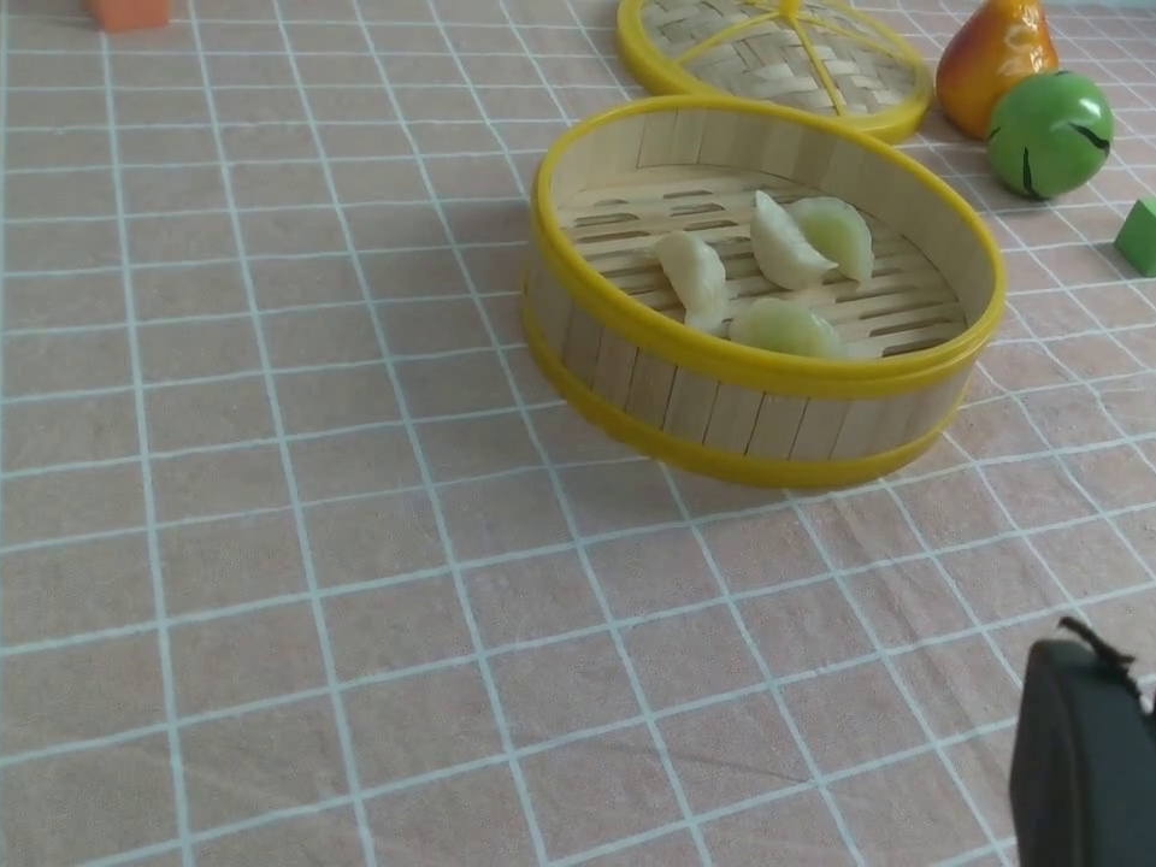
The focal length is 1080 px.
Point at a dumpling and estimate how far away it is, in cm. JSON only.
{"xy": [779, 326], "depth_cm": 47.3}
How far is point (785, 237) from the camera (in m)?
0.53
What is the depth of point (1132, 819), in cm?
8.5
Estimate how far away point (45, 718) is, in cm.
33.1
